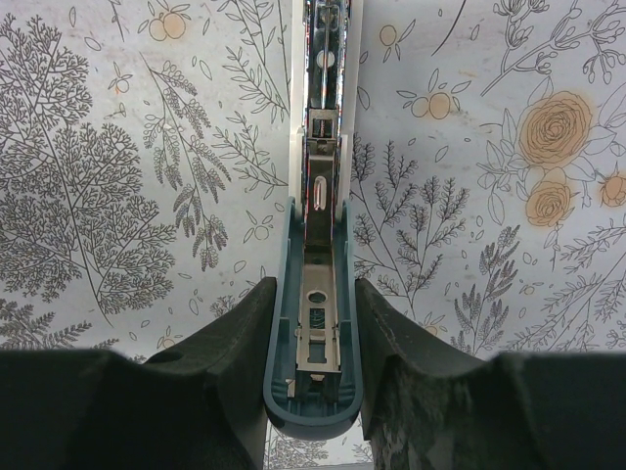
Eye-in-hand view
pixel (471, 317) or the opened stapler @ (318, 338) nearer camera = the opened stapler @ (318, 338)
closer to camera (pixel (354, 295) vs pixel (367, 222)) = pixel (354, 295)
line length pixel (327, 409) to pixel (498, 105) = 169 millimetres
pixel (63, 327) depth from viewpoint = 226 millimetres
